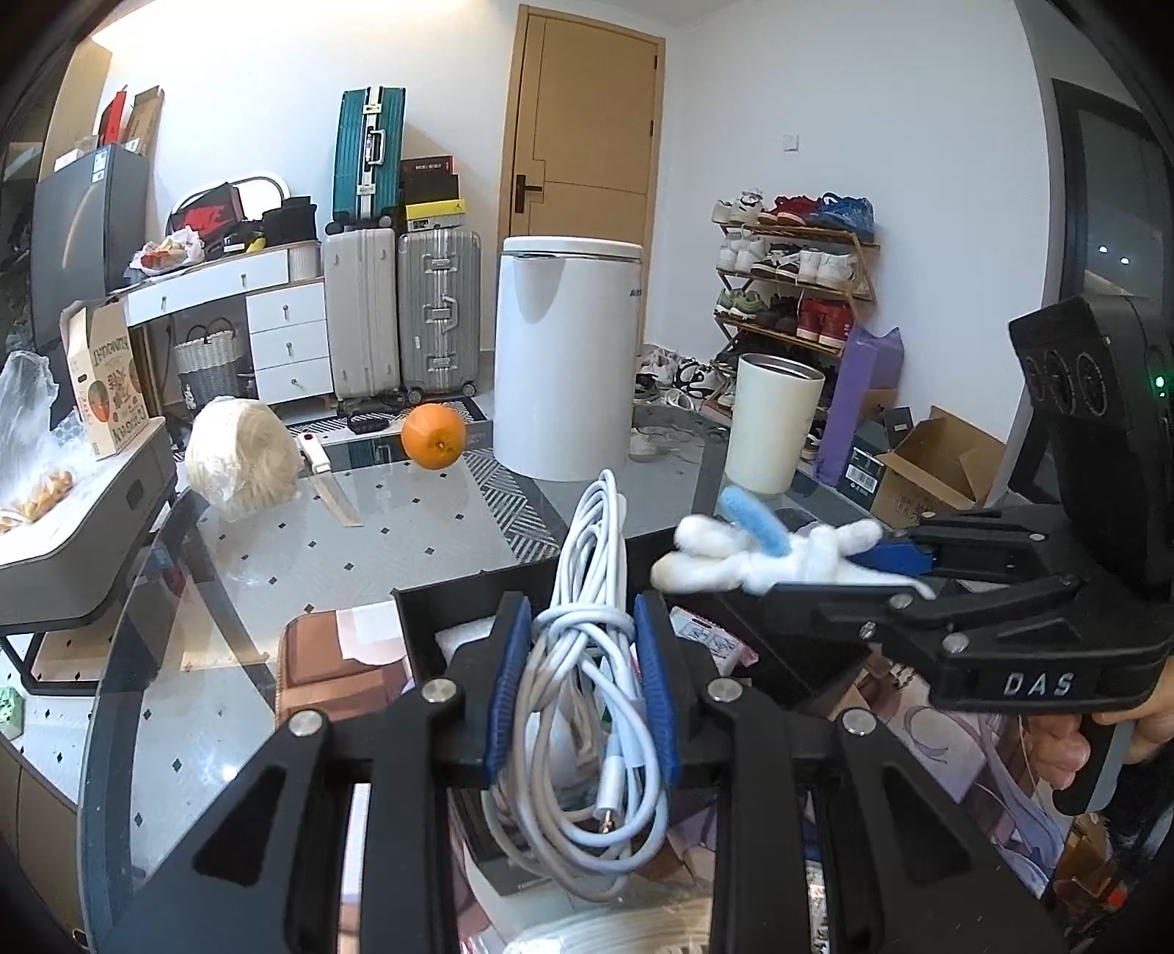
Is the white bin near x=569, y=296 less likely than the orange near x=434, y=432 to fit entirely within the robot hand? yes
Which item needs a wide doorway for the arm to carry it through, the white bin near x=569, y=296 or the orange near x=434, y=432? the white bin
